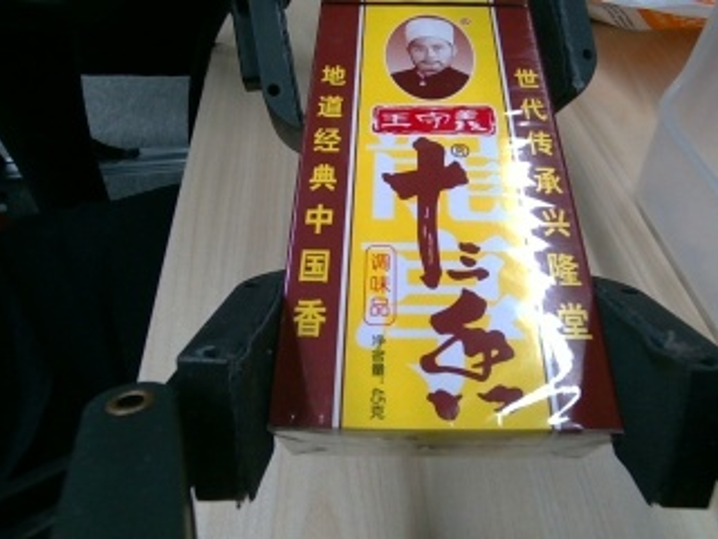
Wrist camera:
camera depth of pixel column 496, row 156 (cm) ... 9.4
depth gap pixel column 12, row 185 vs pixel column 492, row 373 (cm) ... 118.9
pixel column 604, row 221 depth (from camera) (cm) ... 22.1
depth excess of pixel column 3, row 183 over pixel column 200, row 486 (cm) ... 119.4
Euclidean distance pixel column 492, row 373 to pixel column 496, row 156 (cm) ... 4.3
pixel column 187, row 281 range from camera (cm) ... 21.6
